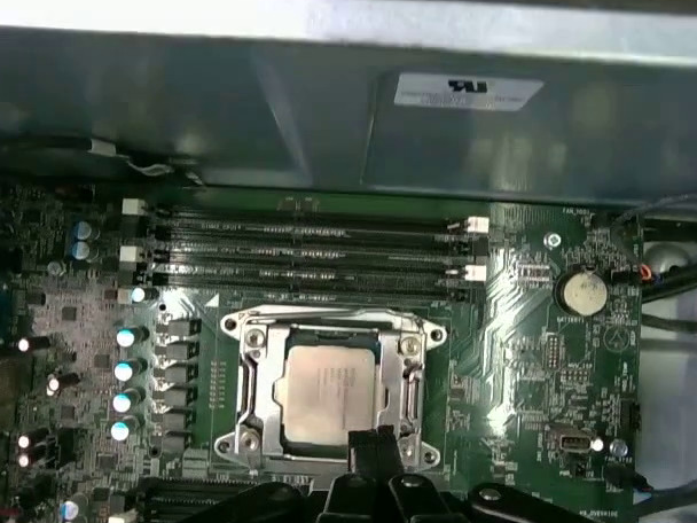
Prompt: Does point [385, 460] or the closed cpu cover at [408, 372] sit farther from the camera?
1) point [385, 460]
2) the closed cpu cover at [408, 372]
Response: 2) the closed cpu cover at [408, 372]

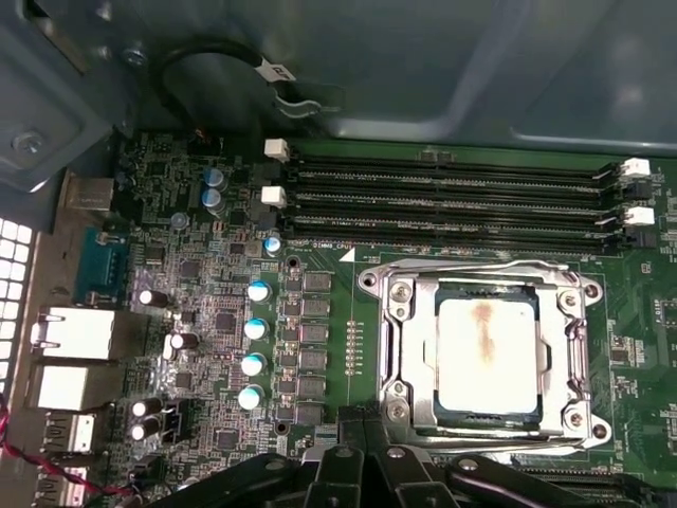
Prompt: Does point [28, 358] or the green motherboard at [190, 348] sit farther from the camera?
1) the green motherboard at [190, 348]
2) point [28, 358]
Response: 1) the green motherboard at [190, 348]

